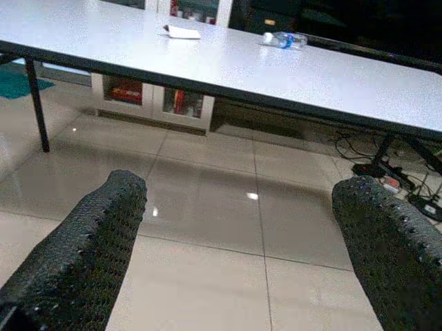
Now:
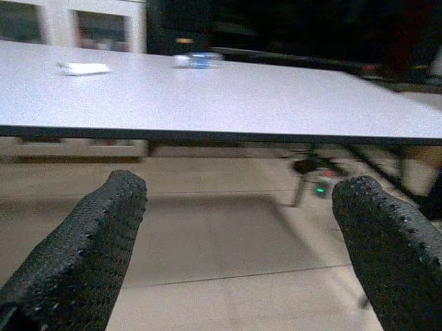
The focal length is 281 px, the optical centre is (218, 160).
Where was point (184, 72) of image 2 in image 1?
[266, 49]
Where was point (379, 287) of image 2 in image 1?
on the gripper
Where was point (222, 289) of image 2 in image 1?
[261, 266]
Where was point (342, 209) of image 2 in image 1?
on the gripper
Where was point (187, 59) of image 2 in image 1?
[273, 38]
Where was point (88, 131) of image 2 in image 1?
[184, 83]
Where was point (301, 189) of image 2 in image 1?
hidden
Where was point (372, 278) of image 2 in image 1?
on the gripper
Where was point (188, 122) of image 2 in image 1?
[271, 91]
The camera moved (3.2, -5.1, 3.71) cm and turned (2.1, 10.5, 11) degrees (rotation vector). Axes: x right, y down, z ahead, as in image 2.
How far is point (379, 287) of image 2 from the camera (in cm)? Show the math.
Same point in image 1: it moves with the camera, so can't triangulate
Depth by eye ≈ 7.9 cm
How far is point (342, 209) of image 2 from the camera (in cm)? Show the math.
Same point in image 1: it moves with the camera, so can't triangulate
Depth by eye ≈ 9.3 cm
